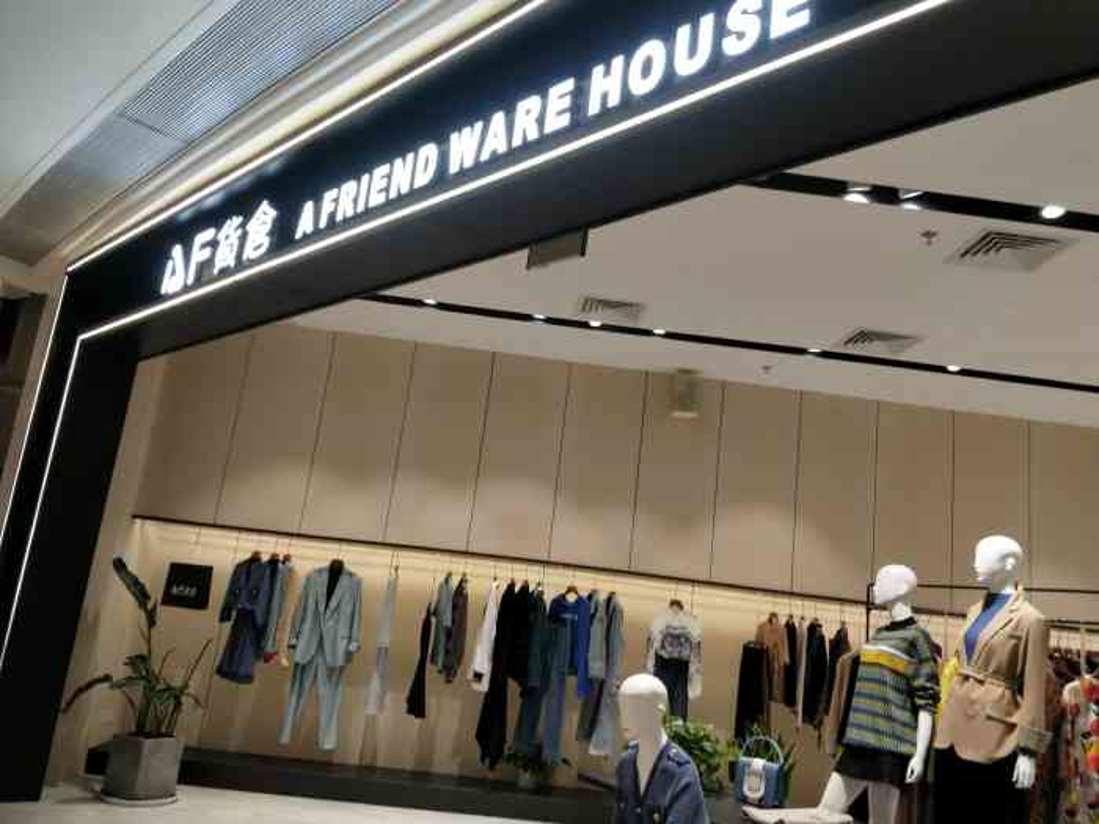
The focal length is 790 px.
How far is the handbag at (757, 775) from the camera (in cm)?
405.5
